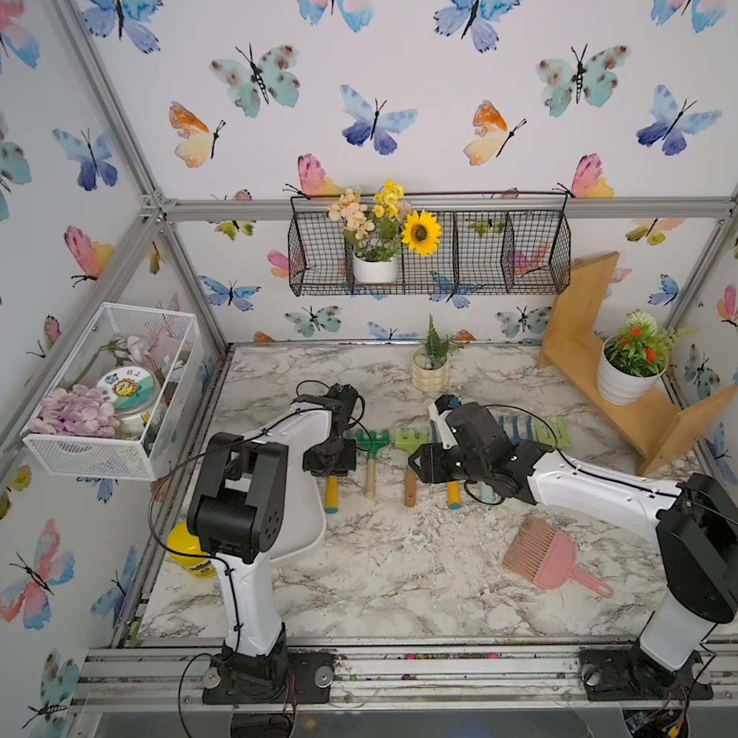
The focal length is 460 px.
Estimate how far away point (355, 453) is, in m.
0.906
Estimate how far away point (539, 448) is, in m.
0.650
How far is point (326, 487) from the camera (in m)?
0.968
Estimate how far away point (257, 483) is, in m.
0.528
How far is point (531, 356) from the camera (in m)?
1.214
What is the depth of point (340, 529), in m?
0.918
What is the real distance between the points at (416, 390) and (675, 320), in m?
0.684
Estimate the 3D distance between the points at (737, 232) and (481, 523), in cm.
81.0
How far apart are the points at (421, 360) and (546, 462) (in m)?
0.568
